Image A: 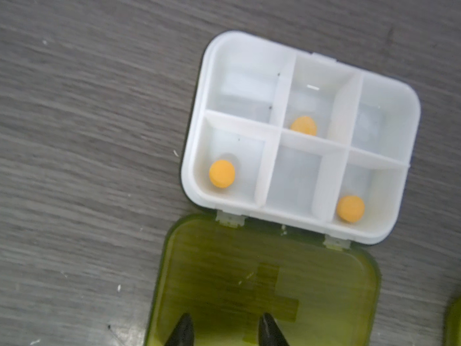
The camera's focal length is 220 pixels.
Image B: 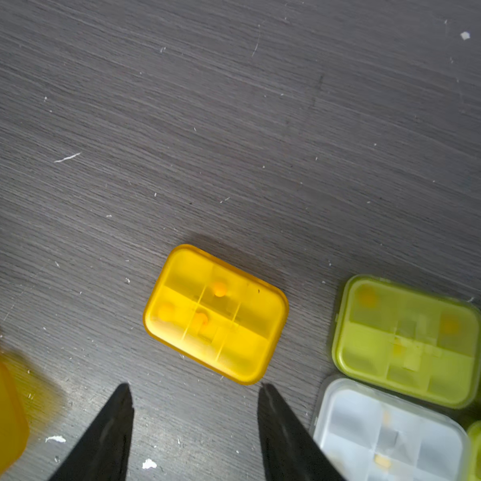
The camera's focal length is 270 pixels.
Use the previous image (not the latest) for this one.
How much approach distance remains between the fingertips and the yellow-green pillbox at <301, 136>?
3.0 cm.
